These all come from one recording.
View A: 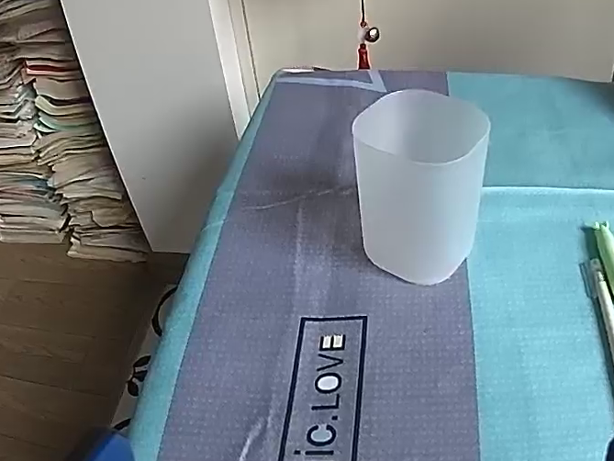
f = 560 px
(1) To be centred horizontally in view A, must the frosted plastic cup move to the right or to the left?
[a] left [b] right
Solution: [a]
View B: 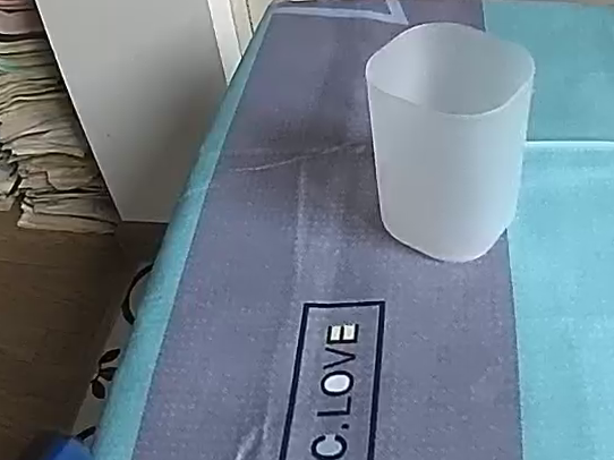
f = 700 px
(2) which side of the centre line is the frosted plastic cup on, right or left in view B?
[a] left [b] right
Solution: [b]
